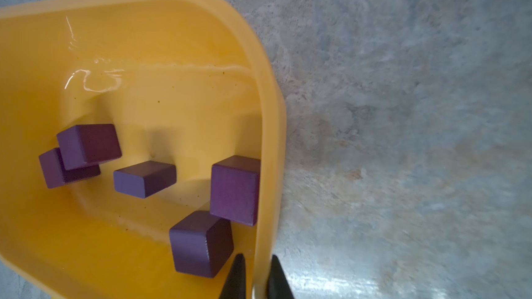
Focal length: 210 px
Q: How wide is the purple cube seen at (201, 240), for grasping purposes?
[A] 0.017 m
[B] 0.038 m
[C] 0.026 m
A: B
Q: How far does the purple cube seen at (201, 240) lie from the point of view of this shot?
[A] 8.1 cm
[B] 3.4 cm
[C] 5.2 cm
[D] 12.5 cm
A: D
